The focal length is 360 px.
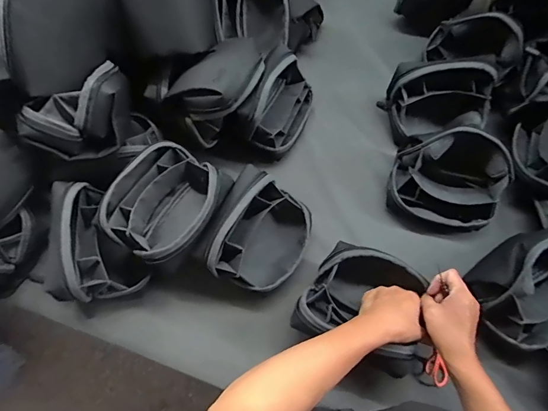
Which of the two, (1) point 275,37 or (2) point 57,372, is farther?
(2) point 57,372

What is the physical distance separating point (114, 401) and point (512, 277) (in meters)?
1.375

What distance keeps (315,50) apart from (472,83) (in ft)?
1.039

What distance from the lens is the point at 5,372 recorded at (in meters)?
1.221

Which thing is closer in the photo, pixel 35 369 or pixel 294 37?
pixel 294 37

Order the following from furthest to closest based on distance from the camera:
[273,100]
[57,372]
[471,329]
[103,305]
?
[57,372], [273,100], [103,305], [471,329]

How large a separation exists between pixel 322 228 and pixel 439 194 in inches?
7.57

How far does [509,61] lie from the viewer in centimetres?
61.5

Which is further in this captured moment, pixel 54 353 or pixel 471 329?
pixel 54 353

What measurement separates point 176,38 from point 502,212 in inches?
23.43

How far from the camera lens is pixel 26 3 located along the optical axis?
1.439 feet

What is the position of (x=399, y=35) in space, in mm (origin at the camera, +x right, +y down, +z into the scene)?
(263, -358, 762)

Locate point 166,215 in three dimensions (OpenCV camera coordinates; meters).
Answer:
(-0.159, 0.015, 0.538)

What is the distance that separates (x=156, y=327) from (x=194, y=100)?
343 mm

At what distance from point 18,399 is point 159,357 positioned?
3.909 ft

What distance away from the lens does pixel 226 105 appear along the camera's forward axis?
20.57 inches

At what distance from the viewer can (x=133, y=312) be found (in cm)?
56.4

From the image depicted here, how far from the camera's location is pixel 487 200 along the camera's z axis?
54.8cm

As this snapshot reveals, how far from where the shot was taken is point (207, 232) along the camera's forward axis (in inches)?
19.90

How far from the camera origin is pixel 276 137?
62.3 centimetres

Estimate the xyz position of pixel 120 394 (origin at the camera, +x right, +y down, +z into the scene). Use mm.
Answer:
(-557, 685, 1316)

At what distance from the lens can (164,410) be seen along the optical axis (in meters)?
1.243

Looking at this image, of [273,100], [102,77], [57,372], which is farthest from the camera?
[57,372]
